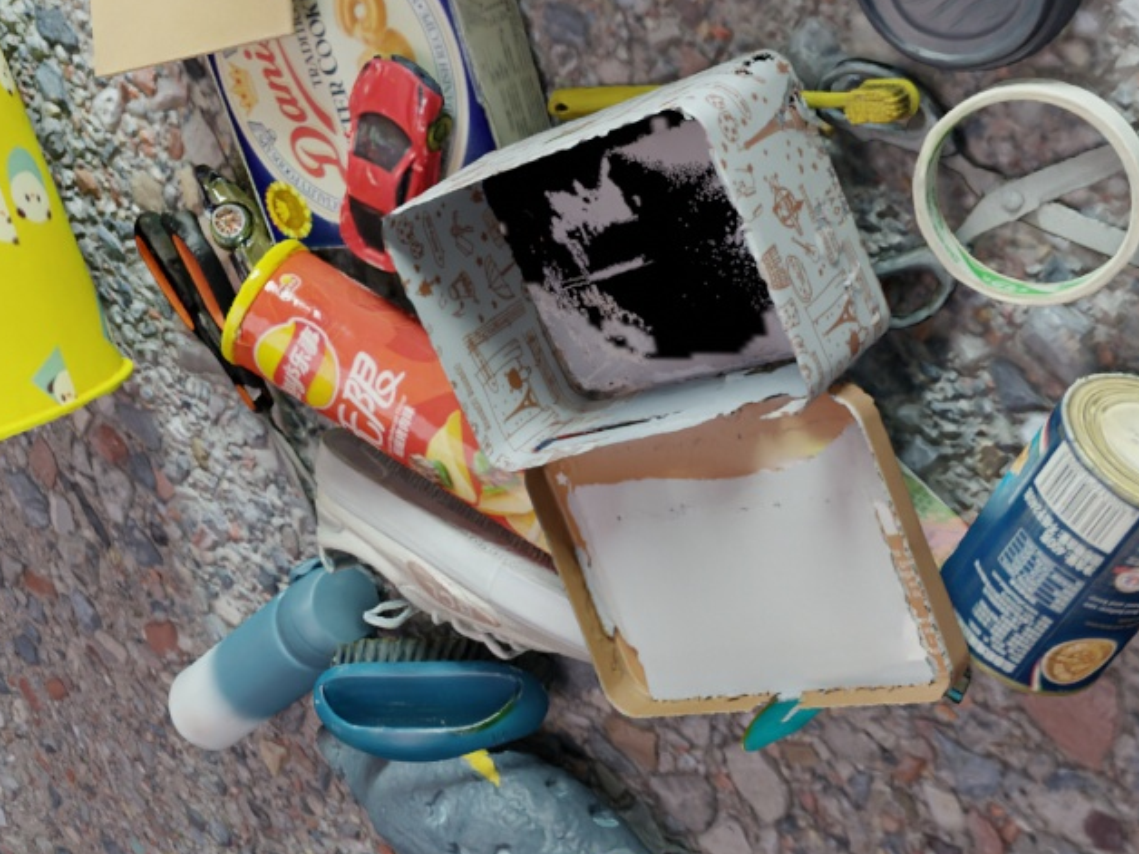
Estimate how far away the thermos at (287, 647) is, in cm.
108.7
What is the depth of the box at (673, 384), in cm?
69.5
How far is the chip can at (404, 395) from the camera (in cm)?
83.5
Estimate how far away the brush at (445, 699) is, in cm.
95.3
